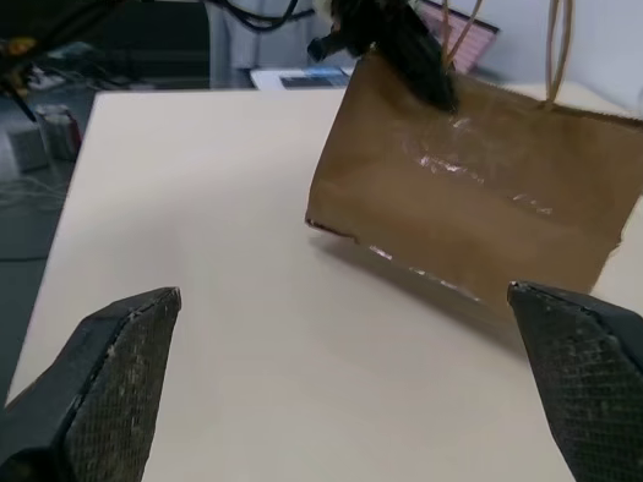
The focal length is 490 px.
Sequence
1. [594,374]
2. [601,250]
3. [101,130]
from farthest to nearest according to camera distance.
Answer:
[101,130] > [601,250] > [594,374]

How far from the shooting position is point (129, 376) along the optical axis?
73 millimetres

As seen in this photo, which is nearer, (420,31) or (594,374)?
(594,374)

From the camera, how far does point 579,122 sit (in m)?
0.30

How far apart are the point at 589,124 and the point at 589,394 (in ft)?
0.86

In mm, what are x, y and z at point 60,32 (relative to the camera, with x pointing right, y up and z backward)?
(-155, 125, -280)

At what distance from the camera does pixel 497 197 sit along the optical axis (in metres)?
0.32

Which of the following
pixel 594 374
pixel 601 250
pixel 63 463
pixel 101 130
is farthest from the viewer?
pixel 101 130

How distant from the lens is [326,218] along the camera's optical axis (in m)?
0.36

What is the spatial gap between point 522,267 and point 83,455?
0.28 metres

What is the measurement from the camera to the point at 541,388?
0.09m

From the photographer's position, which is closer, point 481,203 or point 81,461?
point 81,461

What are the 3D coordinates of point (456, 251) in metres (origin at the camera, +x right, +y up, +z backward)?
(0.086, -0.007, -0.315)

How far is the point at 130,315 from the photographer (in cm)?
7.7

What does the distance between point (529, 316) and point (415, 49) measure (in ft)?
0.85

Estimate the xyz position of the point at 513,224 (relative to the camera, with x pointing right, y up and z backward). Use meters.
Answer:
(0.120, 0.010, -0.307)

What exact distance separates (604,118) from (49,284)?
38.1 centimetres

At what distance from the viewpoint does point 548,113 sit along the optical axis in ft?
1.00

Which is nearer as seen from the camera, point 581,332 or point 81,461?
point 81,461

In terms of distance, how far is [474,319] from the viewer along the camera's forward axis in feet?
1.12

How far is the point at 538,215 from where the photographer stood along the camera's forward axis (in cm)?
30.6

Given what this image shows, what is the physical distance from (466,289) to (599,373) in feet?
0.82
